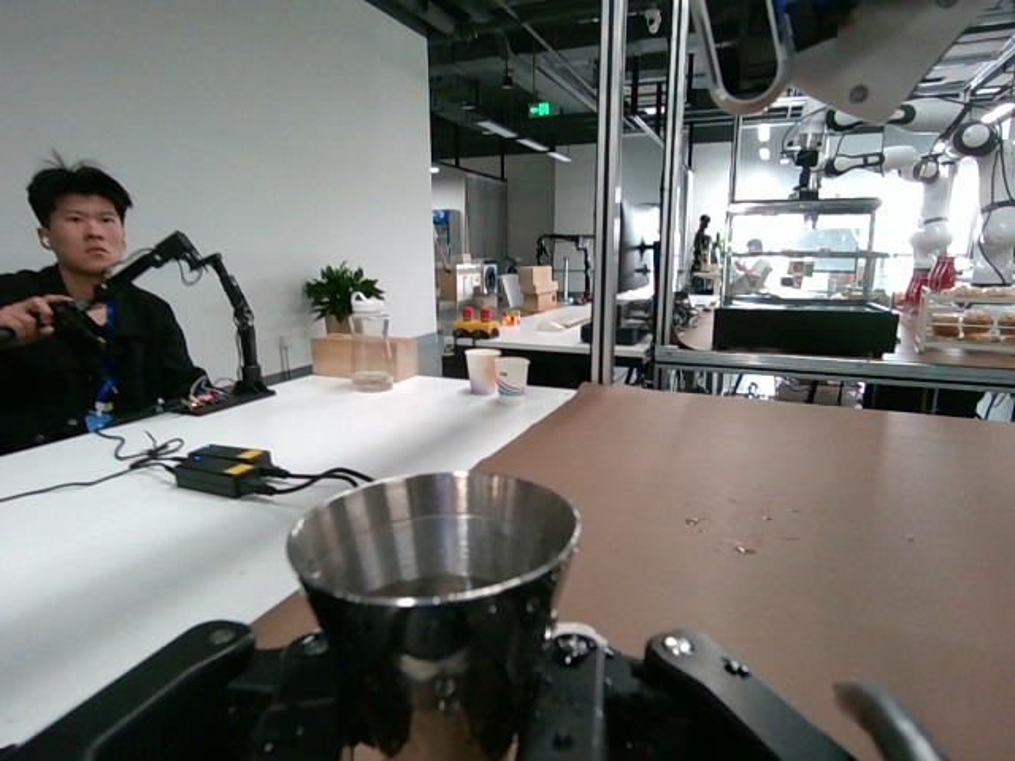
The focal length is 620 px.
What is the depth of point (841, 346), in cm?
170.1
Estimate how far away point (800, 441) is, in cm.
95.1
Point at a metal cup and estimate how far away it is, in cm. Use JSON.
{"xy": [432, 571], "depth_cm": 12.6}
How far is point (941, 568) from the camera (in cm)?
57.1
